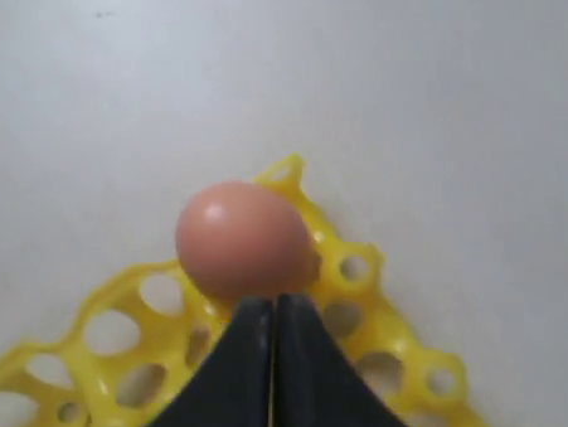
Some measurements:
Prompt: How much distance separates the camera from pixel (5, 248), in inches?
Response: 10.6 in

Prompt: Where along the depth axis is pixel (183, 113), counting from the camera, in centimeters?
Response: 27.3 cm

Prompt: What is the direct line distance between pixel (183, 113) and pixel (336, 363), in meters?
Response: 0.199 m

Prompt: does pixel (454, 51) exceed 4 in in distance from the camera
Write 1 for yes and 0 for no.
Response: 1

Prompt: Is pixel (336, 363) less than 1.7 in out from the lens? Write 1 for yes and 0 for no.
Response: 0

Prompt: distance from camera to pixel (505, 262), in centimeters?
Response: 25.5 cm

